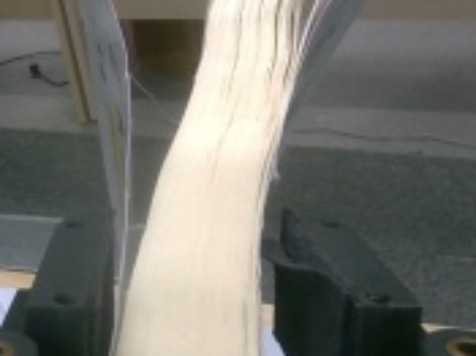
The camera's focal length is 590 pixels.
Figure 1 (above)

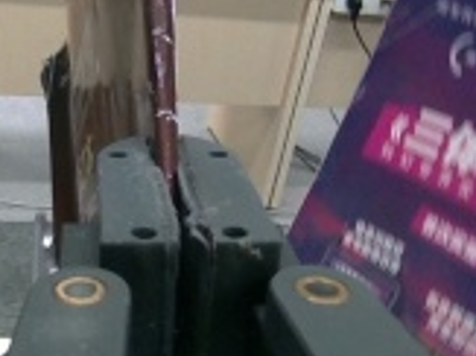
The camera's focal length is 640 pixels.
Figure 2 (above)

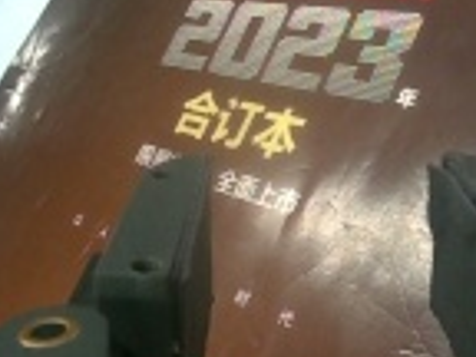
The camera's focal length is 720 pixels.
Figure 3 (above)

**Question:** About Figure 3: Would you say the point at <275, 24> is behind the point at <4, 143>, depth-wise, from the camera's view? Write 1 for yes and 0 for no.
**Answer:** 0

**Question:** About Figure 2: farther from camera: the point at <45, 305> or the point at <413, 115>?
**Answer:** point at <413, 115>

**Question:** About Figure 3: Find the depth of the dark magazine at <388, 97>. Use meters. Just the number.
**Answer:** 0.15

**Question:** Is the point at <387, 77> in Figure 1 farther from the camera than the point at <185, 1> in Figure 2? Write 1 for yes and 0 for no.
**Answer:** 1

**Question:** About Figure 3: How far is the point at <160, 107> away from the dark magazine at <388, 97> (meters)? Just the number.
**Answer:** 0.07

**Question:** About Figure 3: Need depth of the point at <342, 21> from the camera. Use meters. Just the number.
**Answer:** 0.17

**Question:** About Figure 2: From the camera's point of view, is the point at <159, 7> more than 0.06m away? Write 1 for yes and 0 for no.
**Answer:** 1

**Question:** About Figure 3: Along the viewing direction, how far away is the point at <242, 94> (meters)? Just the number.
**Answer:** 0.18

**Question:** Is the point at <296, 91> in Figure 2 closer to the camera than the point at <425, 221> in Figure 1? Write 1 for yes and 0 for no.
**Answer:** 0

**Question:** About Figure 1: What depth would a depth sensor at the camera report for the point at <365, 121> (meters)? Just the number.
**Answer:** 1.74

